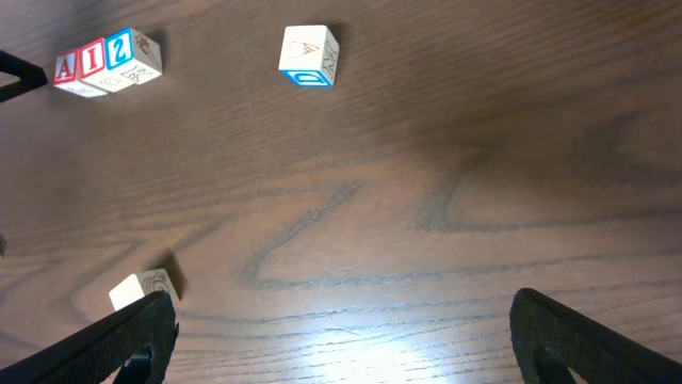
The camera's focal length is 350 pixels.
fingertips to the blue-edged block near (306, 78) under 38 cm?
=> yep
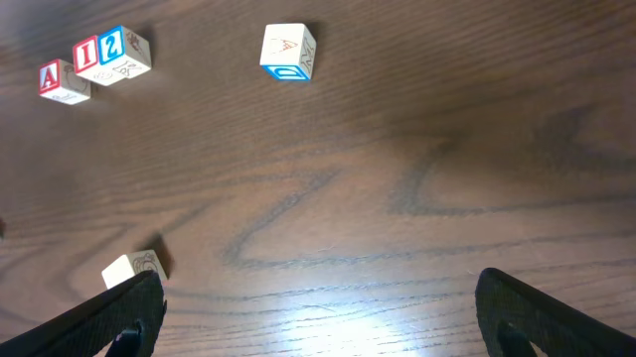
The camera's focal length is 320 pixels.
fingertips to the white block near (288, 54) under 30 cm?
=> yep
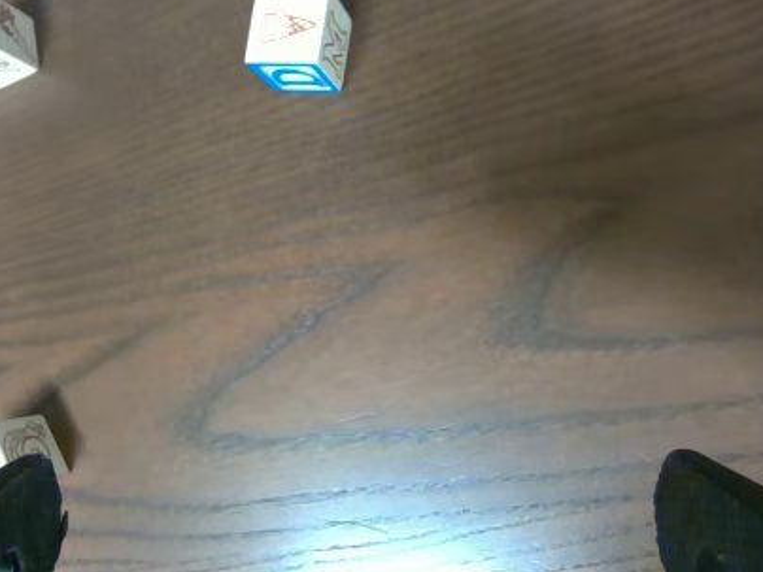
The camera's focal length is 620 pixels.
fingertips to the white block near (299, 42) under 35 cm?
=> yep
